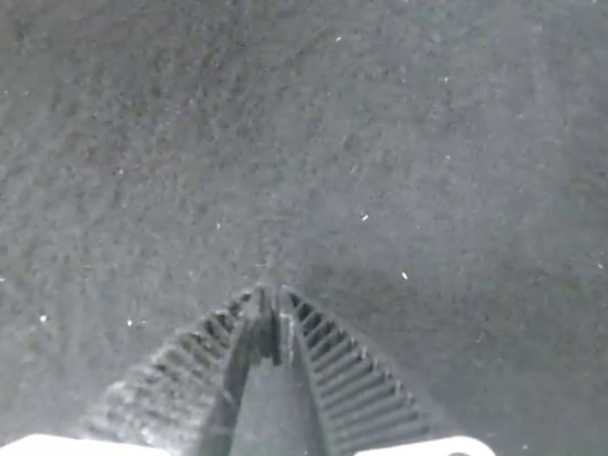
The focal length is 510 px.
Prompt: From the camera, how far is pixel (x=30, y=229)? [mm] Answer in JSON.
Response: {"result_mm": 143}

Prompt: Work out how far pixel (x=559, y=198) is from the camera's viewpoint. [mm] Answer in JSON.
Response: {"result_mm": 139}

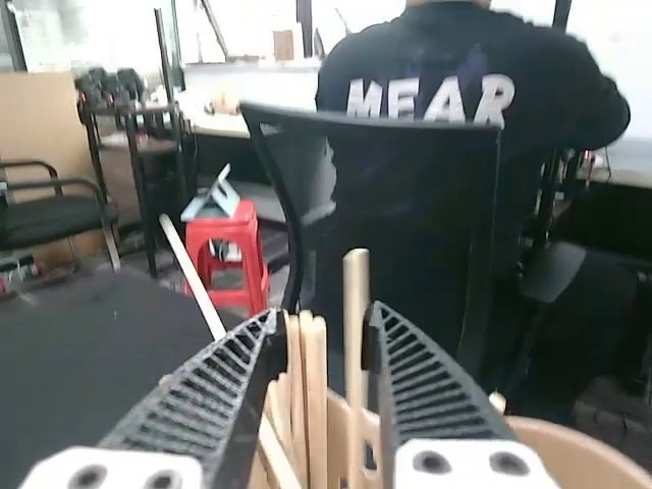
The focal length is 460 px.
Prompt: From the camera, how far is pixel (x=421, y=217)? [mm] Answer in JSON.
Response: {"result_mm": 659}

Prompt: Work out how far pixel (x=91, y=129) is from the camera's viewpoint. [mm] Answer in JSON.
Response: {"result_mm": 1863}

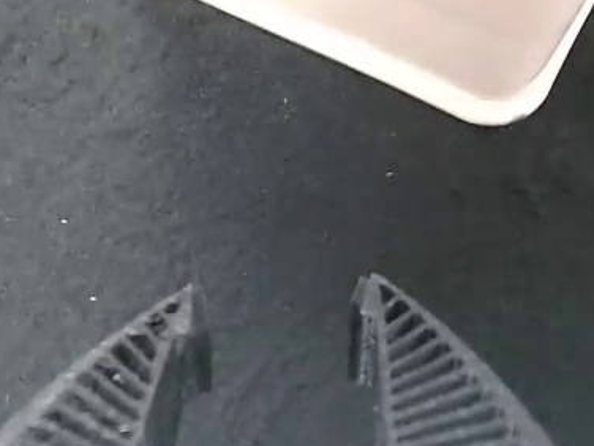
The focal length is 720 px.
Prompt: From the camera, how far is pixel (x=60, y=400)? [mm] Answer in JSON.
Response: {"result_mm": 99}

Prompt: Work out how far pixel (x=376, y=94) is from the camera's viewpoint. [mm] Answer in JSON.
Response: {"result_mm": 209}

